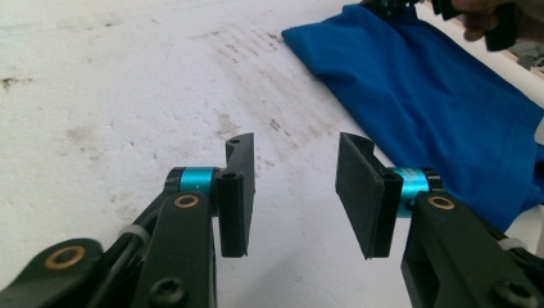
the blue cloth @ x=435, y=109 camera depth: 22.9 cm.
farther from viewpoint point x=12, y=171 vs point x=497, y=135: Point x=497, y=135.
camera distance point x=481, y=23 minus point x=44, y=67: 10.9 cm.
camera-to-point x=350, y=91 distance: 20.9 cm.
